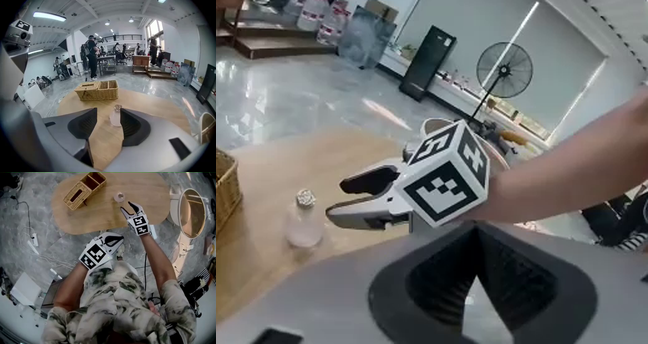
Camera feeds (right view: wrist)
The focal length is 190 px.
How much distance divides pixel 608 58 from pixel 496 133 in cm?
286.4

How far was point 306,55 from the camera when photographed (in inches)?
78.23

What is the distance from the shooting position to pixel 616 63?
2.16 metres

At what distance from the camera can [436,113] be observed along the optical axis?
9.023 ft

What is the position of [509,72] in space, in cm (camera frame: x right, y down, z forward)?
(106.9, -139.9, 224.3)

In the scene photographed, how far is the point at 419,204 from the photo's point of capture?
186 mm

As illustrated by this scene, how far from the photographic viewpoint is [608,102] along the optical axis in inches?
104.70

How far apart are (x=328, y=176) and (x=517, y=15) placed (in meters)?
3.62

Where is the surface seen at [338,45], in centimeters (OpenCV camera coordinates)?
(-155.5, -185.6, 243.8)

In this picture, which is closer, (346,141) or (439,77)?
(346,141)

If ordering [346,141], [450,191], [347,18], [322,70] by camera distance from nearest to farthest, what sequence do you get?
[450,191] → [346,141] → [322,70] → [347,18]

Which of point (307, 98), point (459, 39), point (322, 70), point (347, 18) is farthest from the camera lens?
point (459, 39)

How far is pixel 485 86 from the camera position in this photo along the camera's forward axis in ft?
8.28

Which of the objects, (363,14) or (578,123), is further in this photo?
(578,123)

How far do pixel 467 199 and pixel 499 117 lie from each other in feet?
11.28

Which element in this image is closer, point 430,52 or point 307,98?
point 307,98

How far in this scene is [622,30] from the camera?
1.53 m

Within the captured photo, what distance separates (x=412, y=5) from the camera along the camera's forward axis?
241.9 centimetres

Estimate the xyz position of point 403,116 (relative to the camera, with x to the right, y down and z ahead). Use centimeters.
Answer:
(-34.6, -63.6, 213.5)

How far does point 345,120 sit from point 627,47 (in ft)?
15.40

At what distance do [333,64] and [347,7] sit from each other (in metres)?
1.53

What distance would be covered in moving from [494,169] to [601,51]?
372.0 centimetres

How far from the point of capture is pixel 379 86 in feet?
8.11
